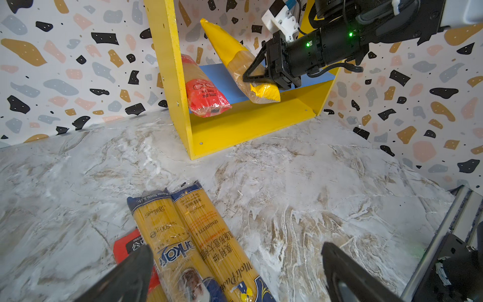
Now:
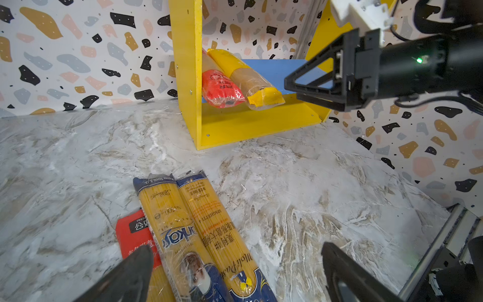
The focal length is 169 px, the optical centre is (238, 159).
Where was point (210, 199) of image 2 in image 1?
[206, 210]
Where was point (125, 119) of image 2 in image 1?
[118, 136]
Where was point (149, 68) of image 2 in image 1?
[136, 82]
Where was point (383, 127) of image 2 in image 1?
[378, 114]
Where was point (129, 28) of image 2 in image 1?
[112, 45]
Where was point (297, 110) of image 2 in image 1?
[290, 106]
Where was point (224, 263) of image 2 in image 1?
[223, 275]
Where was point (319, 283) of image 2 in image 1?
[323, 285]
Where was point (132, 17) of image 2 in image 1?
[114, 34]
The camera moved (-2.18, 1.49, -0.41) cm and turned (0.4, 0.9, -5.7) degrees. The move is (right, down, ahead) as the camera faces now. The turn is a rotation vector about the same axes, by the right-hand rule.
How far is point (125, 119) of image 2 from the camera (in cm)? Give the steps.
Match in image 1: (118, 136)
Lens distortion: small
Without the rotation = (118, 136) rotated by (-0.4, -0.9, 5.7) degrees = (117, 125)
Shift in x = 117 - 125 = -8 px, too small to triangulate
Depth by eye ≈ 48.7 cm
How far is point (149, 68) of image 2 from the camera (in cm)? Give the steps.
Match in image 1: (136, 82)
Lens distortion: small, but non-square pixels can throw off triangulation
Depth by eye ≈ 53.5 cm
